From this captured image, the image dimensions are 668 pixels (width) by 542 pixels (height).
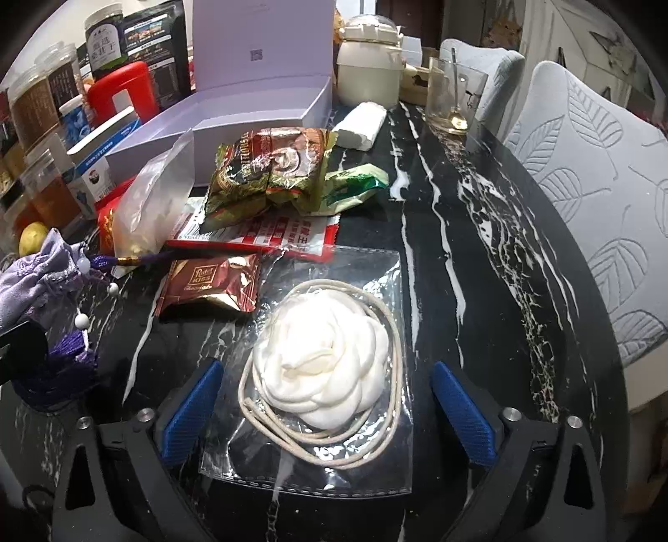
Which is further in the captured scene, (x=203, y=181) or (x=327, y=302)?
(x=203, y=181)

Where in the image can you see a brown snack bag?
[267, 167]

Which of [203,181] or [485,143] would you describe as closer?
[203,181]

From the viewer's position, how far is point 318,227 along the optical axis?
0.162 meters

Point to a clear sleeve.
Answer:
(317, 375)

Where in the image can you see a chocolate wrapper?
[209, 288]

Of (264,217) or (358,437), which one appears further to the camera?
(264,217)

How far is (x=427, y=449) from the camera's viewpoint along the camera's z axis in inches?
3.61

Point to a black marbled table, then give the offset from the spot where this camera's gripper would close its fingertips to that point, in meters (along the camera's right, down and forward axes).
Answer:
(480, 250), offset (0.108, -0.061, 0.031)

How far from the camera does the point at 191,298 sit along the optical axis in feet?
0.407

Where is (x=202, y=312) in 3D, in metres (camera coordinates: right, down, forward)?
(-0.071, 0.016, 0.132)

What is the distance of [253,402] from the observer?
0.331 feet

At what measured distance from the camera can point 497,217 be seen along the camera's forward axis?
18.4 centimetres

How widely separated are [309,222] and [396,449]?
0.139 meters

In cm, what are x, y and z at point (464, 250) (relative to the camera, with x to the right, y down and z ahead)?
(9.4, -2.4, 15.9)

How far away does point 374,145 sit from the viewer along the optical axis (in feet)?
0.815

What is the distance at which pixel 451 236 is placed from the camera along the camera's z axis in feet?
0.548

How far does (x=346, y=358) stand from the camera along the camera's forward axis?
102mm

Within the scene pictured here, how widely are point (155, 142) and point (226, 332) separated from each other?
18.5 centimetres

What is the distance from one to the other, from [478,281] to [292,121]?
167 mm

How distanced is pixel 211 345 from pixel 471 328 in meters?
0.140
